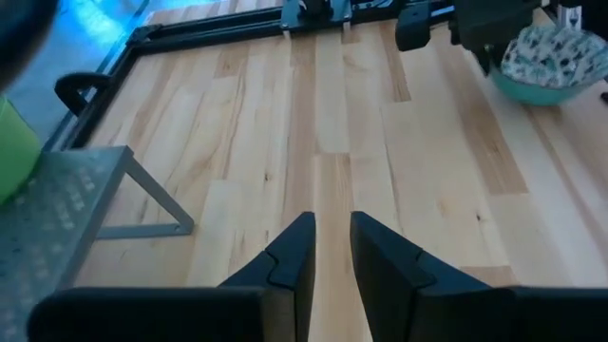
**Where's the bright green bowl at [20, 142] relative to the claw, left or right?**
left

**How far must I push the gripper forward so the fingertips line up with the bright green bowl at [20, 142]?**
roughly 131 mm

